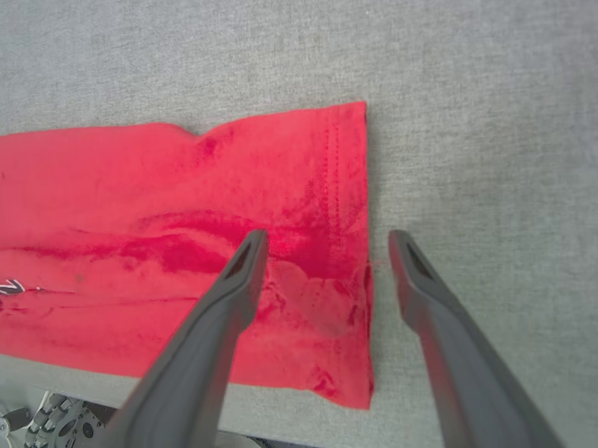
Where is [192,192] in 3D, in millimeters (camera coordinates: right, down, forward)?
(-54, -17, 160)

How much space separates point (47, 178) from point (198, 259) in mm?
121

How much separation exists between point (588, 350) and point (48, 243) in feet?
0.97

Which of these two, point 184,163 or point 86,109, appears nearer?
point 184,163

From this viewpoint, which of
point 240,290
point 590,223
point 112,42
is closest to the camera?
point 240,290

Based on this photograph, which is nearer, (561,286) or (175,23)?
(561,286)

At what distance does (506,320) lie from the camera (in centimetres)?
12.3

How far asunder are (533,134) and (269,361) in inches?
6.35

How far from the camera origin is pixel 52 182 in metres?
0.20

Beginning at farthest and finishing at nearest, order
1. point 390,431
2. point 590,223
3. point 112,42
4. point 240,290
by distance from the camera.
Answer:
point 112,42, point 390,431, point 590,223, point 240,290

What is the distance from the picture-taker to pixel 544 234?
11.5 cm

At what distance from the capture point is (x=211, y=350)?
0.221ft

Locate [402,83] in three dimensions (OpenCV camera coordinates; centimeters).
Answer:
(4.5, -6.2, 12.9)

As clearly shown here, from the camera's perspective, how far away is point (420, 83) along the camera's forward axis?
4.98 inches

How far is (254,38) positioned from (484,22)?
0.11m

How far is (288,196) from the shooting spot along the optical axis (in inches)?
5.64

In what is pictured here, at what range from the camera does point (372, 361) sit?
145 millimetres

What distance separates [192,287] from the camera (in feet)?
0.52

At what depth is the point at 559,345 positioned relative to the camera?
118 millimetres

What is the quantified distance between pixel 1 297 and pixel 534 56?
1.146 feet

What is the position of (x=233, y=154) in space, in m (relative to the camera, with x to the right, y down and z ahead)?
(-0.032, -0.034, 0.150)

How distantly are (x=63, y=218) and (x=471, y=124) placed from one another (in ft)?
0.76

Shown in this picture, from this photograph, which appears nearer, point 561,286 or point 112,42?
point 561,286
